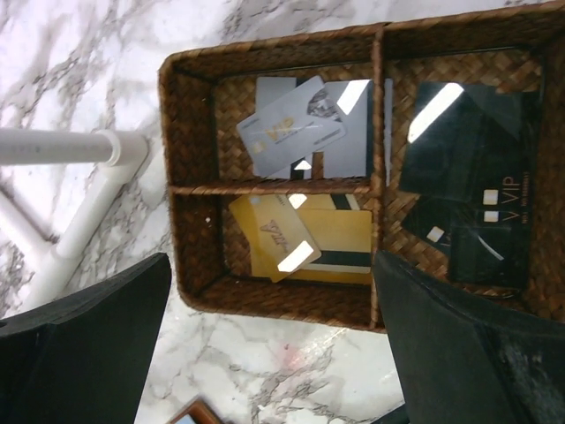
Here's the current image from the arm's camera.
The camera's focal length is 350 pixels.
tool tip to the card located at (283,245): 167 mm.
